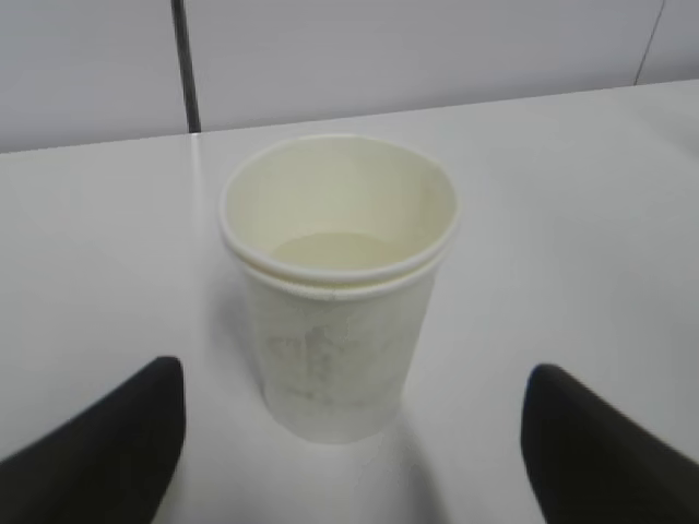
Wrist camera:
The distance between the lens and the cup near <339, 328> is 137 mm.
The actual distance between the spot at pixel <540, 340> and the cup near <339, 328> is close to 119 mm.
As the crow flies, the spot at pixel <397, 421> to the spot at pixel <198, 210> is 162 mm.
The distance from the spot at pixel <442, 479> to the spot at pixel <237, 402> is 75 mm.
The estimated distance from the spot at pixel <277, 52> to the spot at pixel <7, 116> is 170 mm.
